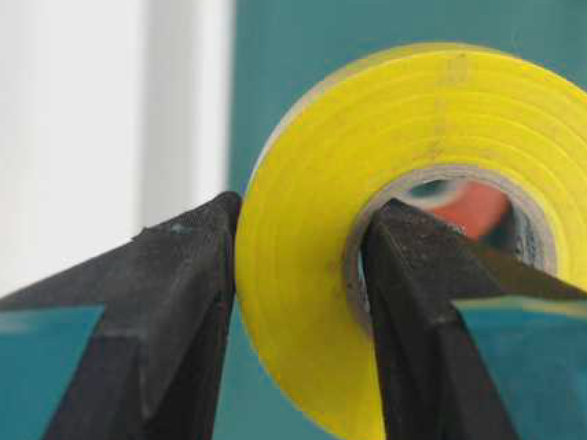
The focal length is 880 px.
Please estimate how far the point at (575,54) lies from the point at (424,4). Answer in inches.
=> 2.8 inches.
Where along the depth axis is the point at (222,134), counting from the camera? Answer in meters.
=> 0.350 meters.
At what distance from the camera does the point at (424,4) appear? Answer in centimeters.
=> 38.2 centimeters.
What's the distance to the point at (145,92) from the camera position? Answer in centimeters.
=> 38.6 centimeters.
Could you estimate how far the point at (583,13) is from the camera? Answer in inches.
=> 15.1 inches.
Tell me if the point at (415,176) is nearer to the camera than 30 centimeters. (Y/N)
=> Y.
